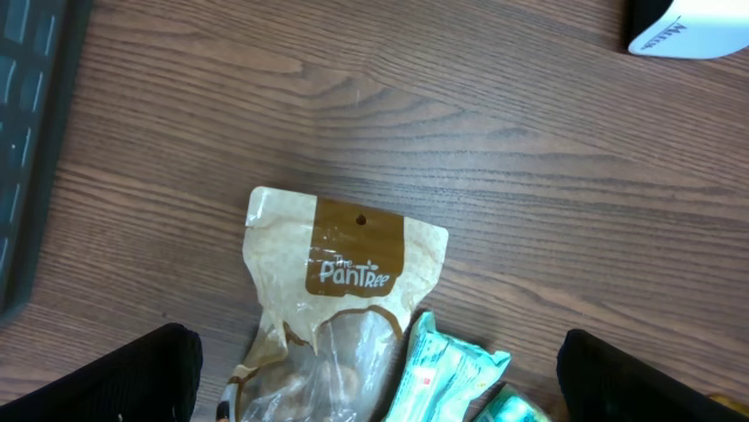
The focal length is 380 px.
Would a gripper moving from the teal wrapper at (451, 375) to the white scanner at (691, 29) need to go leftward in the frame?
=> No
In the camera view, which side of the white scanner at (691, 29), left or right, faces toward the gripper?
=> Left
